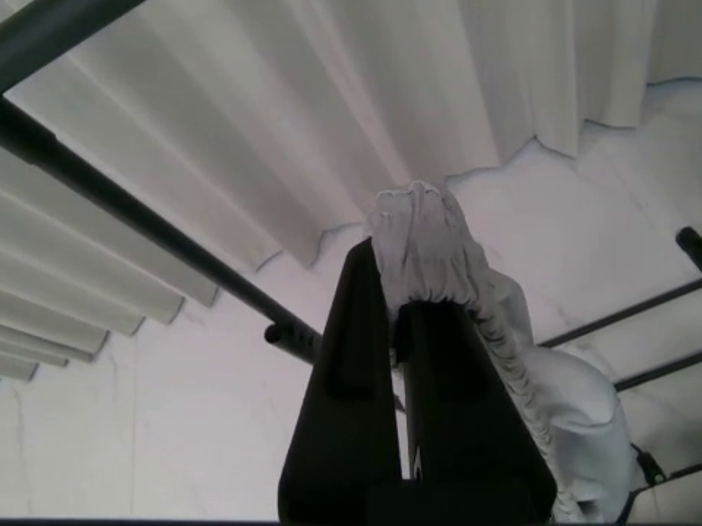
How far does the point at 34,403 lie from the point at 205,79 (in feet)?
4.707

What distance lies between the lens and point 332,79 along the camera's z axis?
1048mm

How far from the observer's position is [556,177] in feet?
4.294

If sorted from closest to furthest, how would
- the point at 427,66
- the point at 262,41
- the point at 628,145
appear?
the point at 262,41 < the point at 427,66 < the point at 628,145

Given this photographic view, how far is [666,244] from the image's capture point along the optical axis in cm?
113.0

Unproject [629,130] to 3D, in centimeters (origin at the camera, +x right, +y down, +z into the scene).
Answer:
(75.6, -35.9, 128.5)

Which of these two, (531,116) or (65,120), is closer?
(65,120)

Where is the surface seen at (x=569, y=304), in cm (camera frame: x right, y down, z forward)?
(53.3, 10.2, 115.5)

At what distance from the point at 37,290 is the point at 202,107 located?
796mm

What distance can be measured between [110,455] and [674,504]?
149.2cm

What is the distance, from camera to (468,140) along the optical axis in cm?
129.1

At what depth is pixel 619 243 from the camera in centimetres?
117.4

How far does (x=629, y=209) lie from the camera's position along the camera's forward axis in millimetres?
1198

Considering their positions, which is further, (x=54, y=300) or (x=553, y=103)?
(x=54, y=300)

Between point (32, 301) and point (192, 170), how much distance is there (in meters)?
0.724

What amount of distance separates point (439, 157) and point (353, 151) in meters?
0.255

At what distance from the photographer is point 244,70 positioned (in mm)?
979

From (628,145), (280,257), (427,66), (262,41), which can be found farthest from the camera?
(280,257)

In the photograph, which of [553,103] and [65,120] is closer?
[65,120]

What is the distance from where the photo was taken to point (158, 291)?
1.516 metres

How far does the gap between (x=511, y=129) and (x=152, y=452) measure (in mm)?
1410

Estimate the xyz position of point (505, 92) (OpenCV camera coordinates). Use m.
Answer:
(0.385, -0.425, 1.181)

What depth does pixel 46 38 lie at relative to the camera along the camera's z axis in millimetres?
237
